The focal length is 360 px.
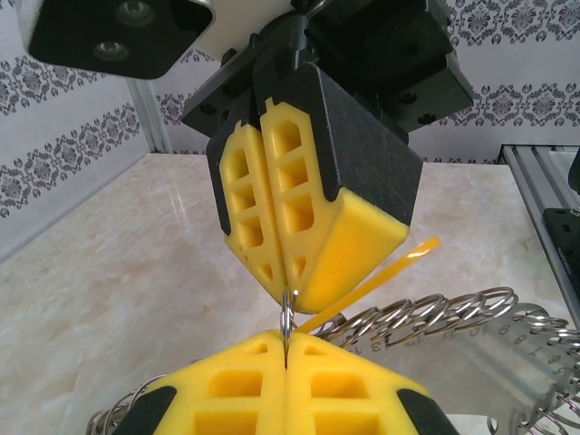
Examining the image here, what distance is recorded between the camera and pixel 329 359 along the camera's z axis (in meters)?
0.076

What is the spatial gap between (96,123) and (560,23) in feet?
2.635

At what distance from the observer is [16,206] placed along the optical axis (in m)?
0.566

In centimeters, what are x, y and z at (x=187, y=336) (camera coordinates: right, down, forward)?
(-10.0, 12.0, 36.8)

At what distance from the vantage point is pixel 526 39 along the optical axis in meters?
0.538

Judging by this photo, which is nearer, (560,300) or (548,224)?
(560,300)

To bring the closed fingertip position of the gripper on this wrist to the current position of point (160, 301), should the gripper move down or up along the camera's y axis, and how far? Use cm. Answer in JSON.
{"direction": "down", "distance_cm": 6.0}

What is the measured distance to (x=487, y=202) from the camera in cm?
49.9

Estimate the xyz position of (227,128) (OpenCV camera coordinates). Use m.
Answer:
(-0.020, -0.033, 0.126)

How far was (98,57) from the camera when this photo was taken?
0.106 m

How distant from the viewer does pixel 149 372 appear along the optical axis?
0.338m

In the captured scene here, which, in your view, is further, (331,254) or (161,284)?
(161,284)

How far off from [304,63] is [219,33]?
0.139ft

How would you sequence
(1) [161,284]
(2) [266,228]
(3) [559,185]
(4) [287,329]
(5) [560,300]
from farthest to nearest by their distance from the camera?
1. (3) [559,185]
2. (1) [161,284]
3. (5) [560,300]
4. (2) [266,228]
5. (4) [287,329]

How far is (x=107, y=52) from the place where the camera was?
0.105 m

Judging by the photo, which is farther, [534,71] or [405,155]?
[534,71]

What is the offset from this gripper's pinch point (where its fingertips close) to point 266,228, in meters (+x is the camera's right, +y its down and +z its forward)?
(-0.006, -0.032, 0.018)

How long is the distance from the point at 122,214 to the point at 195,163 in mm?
193

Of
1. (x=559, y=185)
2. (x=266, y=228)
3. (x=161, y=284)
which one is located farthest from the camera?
(x=559, y=185)

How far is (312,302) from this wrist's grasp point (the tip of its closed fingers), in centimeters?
1.7

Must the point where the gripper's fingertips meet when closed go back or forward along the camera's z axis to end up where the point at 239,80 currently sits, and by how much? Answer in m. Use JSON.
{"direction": "forward", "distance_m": 0.034}

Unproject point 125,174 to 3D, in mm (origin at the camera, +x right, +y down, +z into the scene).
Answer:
(-321, -93, 720)

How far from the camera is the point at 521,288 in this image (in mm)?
369

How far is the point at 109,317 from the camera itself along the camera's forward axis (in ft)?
1.319

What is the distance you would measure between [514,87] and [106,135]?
2.485 feet

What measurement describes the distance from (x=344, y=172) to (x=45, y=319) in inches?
17.72

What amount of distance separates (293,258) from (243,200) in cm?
3.1
